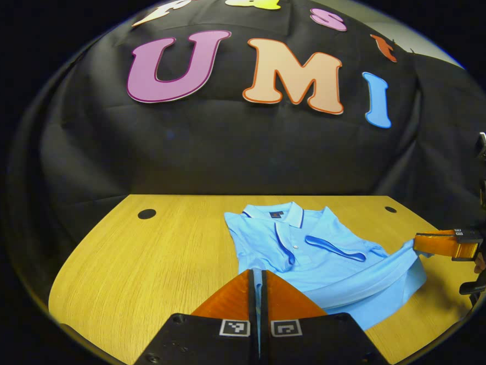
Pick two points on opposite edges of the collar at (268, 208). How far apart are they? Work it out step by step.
Physical span ≈ 15.0 cm
Edge pixels: (250, 205), (303, 216)
Span in pixels = √((303 − 250)² + (216 − 205)²) = 54 px
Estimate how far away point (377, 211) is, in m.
0.489
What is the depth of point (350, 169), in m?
0.579
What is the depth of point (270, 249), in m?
0.311
